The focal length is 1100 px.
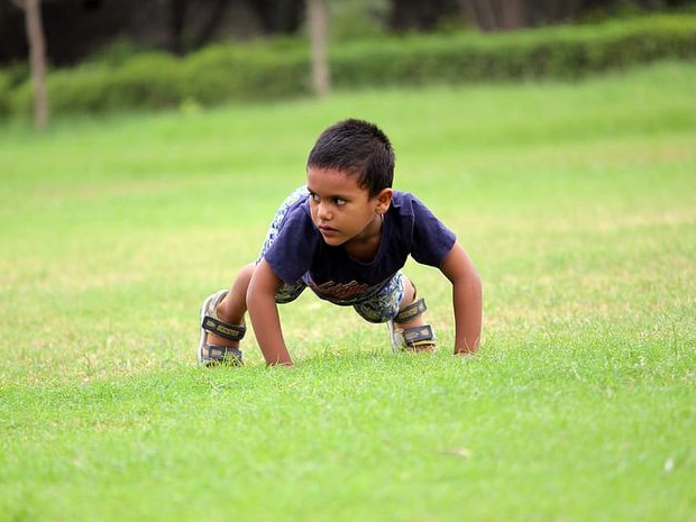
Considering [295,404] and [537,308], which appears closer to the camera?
[295,404]

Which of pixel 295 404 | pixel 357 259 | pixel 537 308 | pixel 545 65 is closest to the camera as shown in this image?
pixel 295 404

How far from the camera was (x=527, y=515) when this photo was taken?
9.93ft

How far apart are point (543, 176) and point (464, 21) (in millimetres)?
19618

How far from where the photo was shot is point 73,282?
395 inches

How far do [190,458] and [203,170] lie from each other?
18.1 meters

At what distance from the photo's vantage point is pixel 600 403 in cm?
400

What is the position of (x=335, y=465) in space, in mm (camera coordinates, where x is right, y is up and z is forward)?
(-41, -642, 3459)

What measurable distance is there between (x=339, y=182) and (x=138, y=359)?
6.70ft

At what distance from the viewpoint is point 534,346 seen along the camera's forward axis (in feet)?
17.5

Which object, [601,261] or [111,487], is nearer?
[111,487]

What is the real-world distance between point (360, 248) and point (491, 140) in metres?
16.8

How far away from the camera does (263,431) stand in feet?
12.7

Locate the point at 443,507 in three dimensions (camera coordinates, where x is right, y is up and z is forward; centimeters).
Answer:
(27, -69, 310)

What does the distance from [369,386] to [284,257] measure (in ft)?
2.75

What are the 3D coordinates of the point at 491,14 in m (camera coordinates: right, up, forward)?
(4.26, 7.35, 32.83)

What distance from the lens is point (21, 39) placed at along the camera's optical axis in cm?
3461

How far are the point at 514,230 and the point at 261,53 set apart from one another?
17770 mm

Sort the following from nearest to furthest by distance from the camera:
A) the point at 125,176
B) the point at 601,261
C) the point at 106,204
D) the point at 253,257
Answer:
1. the point at 601,261
2. the point at 253,257
3. the point at 106,204
4. the point at 125,176

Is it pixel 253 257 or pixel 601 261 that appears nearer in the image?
pixel 601 261

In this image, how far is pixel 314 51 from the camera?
2676cm

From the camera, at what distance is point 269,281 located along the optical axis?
5.01 meters

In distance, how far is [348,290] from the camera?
531cm
